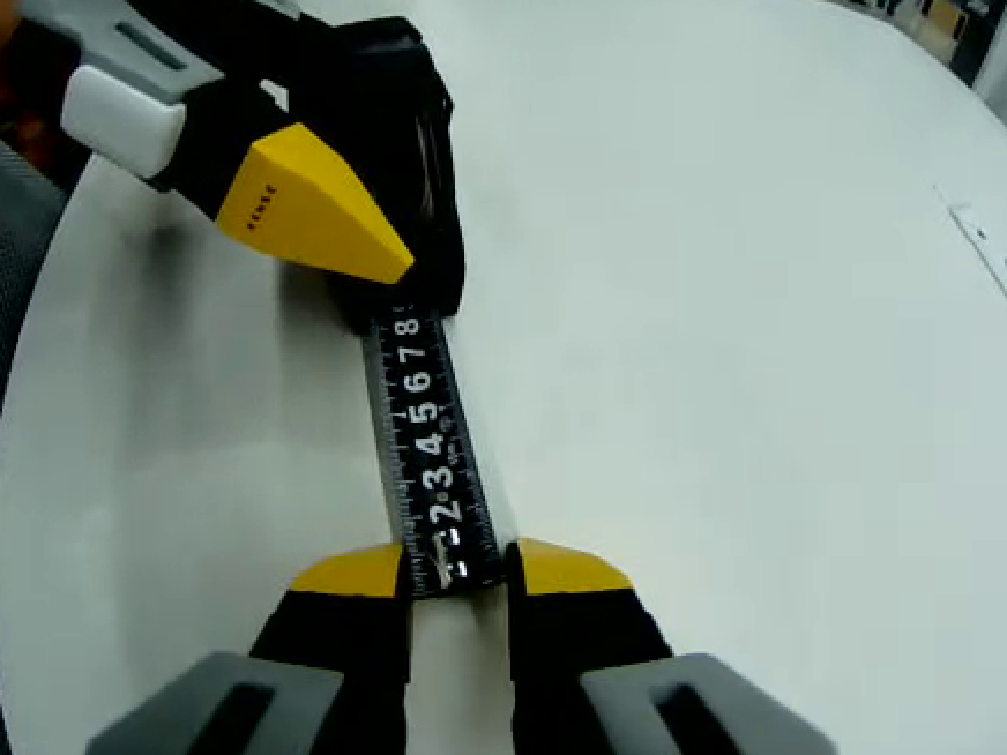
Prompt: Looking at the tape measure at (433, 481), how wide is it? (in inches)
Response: Approximately 1.0 in.

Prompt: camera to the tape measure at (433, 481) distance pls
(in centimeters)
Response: Looks like 12.3 cm.

